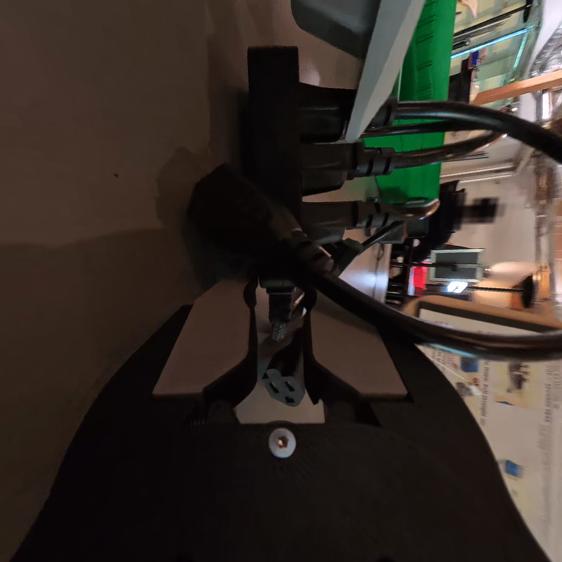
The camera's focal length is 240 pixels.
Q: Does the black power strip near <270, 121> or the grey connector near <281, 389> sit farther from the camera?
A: I think the grey connector.
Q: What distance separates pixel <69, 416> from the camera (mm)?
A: Estimated at 79 mm.
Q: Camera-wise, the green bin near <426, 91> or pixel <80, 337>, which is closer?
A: The closer one is pixel <80, 337>.
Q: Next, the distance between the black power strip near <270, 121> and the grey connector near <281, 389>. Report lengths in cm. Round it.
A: About 16 cm, straight-line.
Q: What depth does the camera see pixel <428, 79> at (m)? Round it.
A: Looks like 0.44 m.
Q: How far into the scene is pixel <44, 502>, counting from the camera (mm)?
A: Depth: 75 mm.
